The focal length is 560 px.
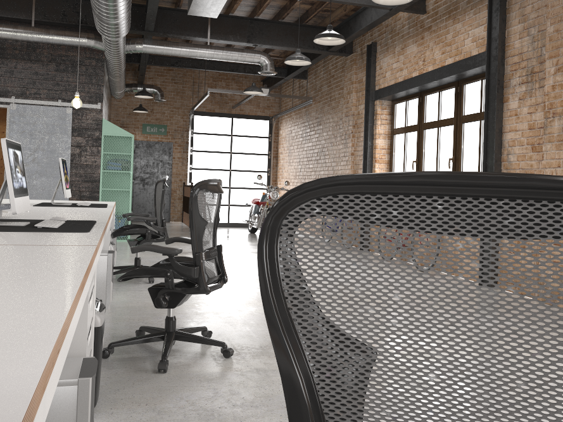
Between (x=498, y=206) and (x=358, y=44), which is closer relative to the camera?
(x=498, y=206)

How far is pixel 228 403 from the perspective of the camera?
2762mm

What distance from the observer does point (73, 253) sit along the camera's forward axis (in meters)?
2.17

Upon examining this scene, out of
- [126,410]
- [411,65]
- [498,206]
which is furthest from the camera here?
[411,65]

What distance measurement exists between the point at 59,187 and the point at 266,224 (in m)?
9.31

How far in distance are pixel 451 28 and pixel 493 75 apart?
4.20 ft

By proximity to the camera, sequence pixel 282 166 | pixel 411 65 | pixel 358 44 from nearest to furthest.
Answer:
1. pixel 411 65
2. pixel 358 44
3. pixel 282 166

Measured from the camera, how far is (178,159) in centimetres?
1486

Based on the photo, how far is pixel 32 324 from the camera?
1106mm

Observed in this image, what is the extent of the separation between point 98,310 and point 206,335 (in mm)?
1297

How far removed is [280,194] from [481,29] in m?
8.97

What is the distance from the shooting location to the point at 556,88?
5.34m

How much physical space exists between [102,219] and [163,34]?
246 inches

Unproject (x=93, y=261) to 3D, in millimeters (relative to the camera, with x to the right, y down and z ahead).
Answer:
(-725, 193, 2187)

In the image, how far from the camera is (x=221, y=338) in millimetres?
3888

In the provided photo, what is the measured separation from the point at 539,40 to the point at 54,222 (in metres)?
4.94

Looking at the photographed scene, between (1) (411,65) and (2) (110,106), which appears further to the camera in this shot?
(2) (110,106)

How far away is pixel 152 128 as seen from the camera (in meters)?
14.6

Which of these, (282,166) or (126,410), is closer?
(126,410)

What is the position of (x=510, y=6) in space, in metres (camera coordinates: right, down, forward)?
(2.55, -2.27, 6.08)

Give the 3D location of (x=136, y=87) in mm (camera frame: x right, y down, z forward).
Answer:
(-3461, -2956, 13298)

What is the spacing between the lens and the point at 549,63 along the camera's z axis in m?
5.43

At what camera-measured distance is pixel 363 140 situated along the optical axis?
987cm
